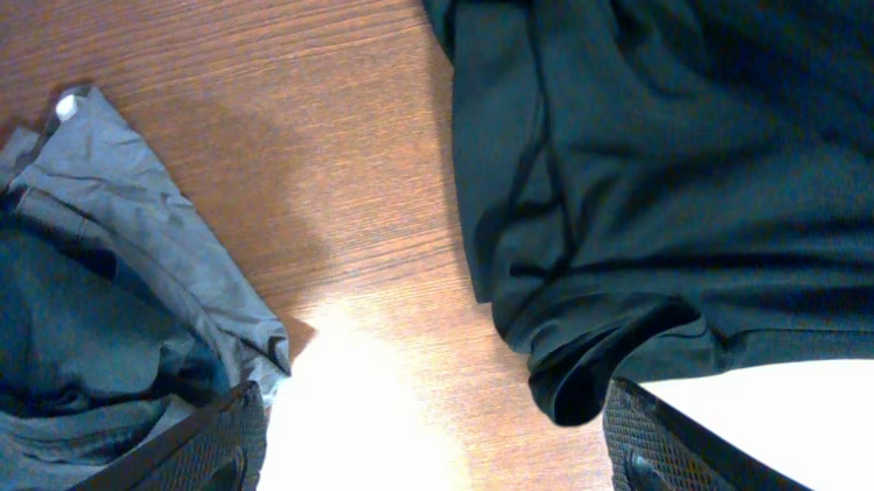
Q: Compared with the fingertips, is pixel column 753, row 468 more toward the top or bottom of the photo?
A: Pixel column 753, row 468 is nearer the bottom of the photo than the fingertips.
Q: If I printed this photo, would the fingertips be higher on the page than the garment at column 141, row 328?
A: No.
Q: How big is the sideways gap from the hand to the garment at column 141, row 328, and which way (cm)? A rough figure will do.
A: To line the gripper up with the garment at column 141, row 328, it needs to move 17 centimetres to the left.
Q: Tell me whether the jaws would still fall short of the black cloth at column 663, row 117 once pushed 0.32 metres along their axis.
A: No.
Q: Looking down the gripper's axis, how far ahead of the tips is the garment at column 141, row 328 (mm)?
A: For the fingertips to be even with the garment at column 141, row 328, the arm must advance 135 millimetres.
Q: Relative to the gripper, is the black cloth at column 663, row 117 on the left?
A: No.
